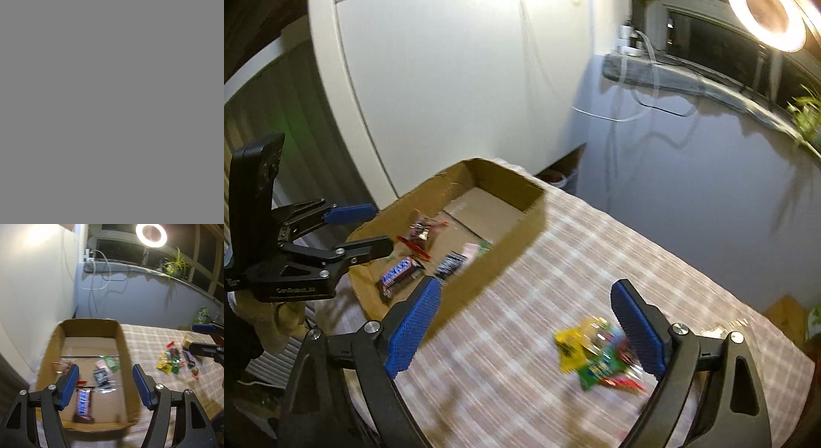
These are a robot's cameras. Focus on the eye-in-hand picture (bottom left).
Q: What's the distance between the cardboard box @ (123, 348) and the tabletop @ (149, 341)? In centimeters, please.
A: approximately 13.9 centimeters
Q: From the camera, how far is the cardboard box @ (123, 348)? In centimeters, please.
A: approximately 24.8 centimeters
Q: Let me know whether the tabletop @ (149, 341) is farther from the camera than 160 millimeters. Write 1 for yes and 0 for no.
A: 1
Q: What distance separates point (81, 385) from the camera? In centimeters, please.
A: approximately 20.1 centimeters
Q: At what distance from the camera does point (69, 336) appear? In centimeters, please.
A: approximately 30.8 centimeters
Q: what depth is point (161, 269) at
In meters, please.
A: approximately 0.691 meters
